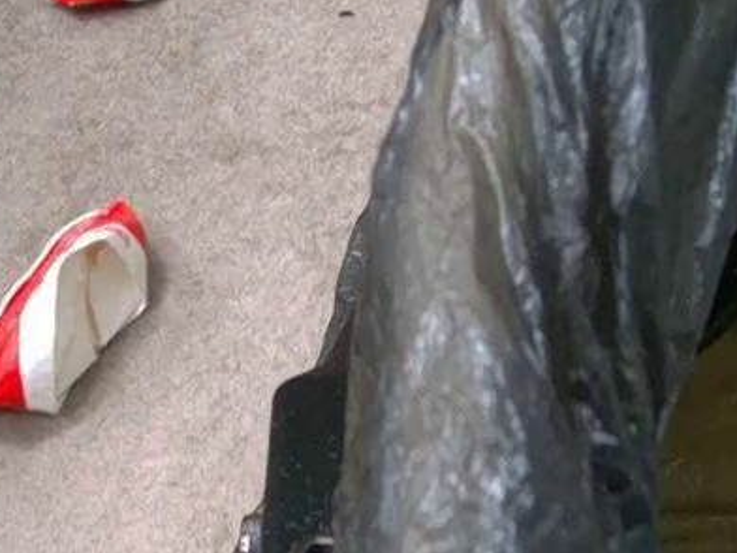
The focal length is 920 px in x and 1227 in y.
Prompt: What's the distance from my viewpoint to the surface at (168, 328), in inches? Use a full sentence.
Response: The surface at (168, 328) lies at roughly 23.6 inches from the camera.

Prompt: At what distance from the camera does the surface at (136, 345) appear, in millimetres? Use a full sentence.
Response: From the lens, the surface at (136, 345) is about 593 millimetres away.

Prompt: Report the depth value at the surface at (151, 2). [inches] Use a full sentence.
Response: The range from the camera to the surface at (151, 2) is 32.5 inches.

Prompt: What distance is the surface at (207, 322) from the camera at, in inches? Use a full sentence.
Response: In this image, the depth of the surface at (207, 322) is roughly 23.6 inches.

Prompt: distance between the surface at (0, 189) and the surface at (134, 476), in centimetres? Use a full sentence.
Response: Going straight from the surface at (0, 189) to the surface at (134, 476) covers 25.5 centimetres.

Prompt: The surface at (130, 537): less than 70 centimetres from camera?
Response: yes

